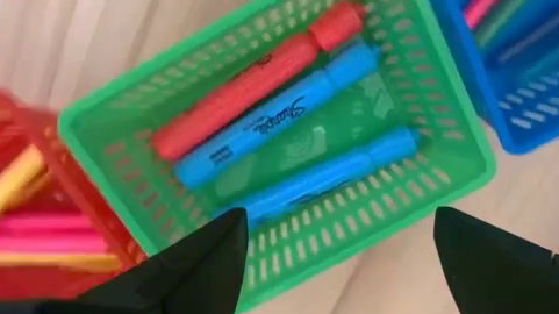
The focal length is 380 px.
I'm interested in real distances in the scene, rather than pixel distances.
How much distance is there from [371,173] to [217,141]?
8.5cm

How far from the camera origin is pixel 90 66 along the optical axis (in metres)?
0.205

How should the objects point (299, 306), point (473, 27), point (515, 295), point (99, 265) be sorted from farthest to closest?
point (299, 306), point (99, 265), point (473, 27), point (515, 295)

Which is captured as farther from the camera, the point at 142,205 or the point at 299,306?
the point at 299,306

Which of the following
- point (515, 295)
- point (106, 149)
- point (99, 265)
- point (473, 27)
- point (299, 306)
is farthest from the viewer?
point (299, 306)

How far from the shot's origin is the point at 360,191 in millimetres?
203

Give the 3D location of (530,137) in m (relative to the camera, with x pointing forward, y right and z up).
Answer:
(0.158, 0.112, 0.009)

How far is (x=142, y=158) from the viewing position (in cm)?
18.1

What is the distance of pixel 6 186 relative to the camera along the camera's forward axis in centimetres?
19.9

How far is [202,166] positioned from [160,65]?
63mm

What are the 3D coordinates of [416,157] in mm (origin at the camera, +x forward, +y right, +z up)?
(199, 75, 0)

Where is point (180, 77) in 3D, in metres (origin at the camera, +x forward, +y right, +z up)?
(0.176, -0.044, 0.036)

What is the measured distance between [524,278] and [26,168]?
219 mm

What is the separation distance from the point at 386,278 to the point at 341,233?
0.251 ft

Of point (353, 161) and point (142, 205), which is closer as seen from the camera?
point (142, 205)

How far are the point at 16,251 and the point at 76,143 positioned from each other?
0.318 feet

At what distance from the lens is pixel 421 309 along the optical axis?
0.785 ft

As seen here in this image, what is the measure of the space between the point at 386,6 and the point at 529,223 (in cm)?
16.8

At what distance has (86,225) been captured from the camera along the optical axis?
207 millimetres

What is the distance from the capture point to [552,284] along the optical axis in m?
0.059

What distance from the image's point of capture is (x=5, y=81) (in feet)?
0.679

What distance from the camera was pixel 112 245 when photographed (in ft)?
0.541

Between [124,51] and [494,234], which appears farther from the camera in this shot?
[124,51]
